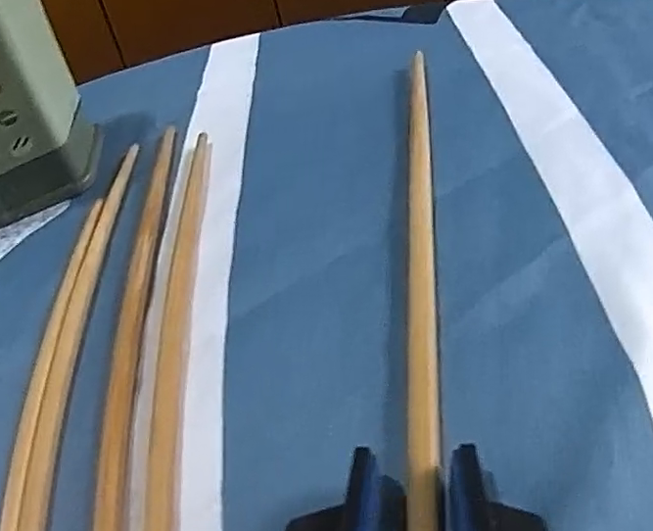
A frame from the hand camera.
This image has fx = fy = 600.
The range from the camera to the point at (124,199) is 235 mm.
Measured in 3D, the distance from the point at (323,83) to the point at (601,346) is 178 mm.
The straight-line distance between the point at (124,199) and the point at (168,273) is 56 mm.
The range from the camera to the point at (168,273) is 198 mm.
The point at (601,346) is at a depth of 141 mm.
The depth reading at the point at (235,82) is 287 mm.
